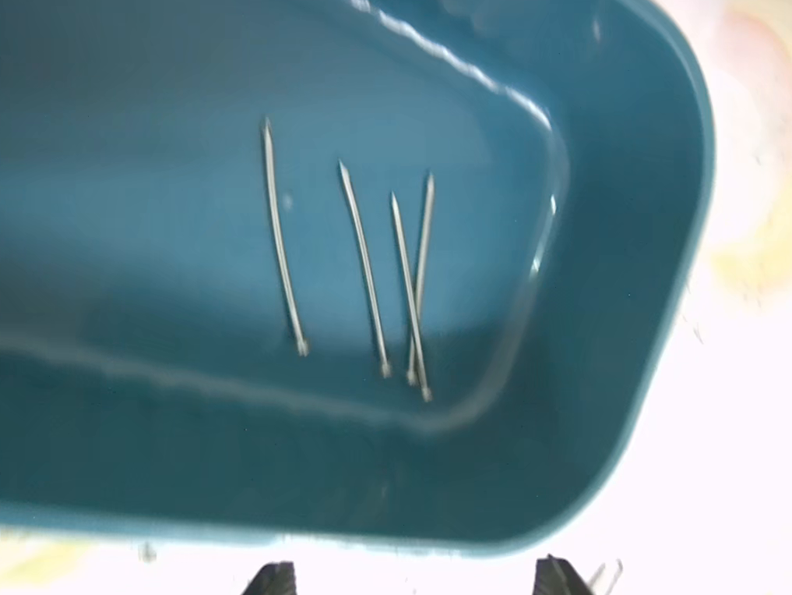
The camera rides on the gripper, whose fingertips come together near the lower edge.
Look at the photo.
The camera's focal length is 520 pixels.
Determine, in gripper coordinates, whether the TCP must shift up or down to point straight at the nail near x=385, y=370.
down
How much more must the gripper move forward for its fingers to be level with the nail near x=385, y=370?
10.8 centimeters
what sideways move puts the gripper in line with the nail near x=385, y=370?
left 1.1 centimeters
